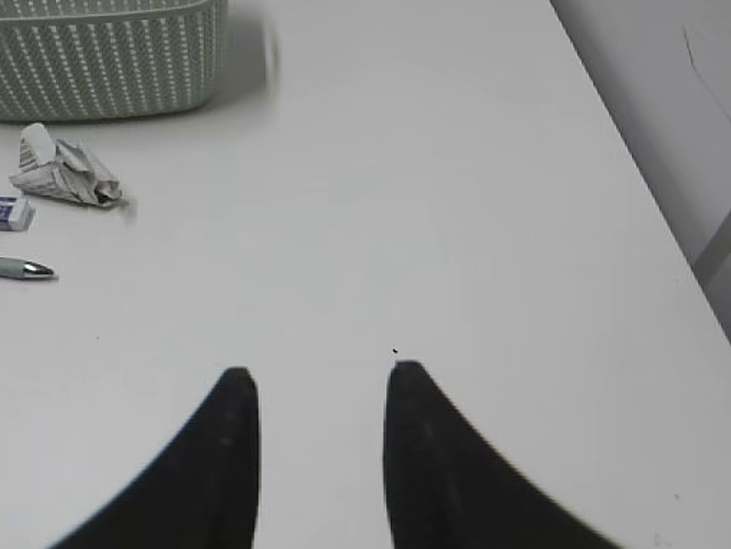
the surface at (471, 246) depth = 0.440 metres
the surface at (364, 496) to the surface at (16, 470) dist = 0.170 metres
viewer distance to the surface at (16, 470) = 0.340 metres
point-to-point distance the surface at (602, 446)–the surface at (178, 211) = 0.284 metres
